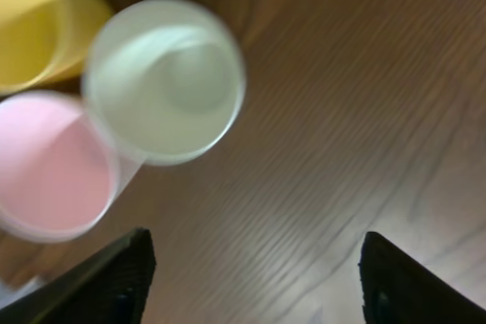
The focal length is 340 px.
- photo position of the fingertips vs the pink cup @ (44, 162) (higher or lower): lower
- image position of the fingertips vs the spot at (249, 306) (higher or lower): higher
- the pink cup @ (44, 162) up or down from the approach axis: down
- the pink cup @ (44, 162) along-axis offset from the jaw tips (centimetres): 9.2
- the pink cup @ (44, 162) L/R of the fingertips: left
